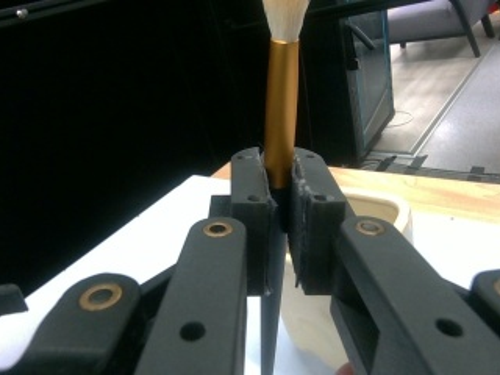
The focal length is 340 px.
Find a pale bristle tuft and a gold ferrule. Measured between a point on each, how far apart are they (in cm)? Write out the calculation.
Pale bristle tuft: at (288, 19), depth ≈ 9.1 cm
Gold ferrule: at (283, 58), depth ≈ 9.5 cm
Offset in the image plane ≈ 0.9 cm
Depth offset = 9.5 - 9.1 = 0.4 cm
Distance = √(offset in the image plane² + depth offset²) = √(0.9² + 0.4²) = 1.0 cm
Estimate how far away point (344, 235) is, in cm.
7.6
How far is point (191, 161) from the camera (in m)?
1.391
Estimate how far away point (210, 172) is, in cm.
147.1
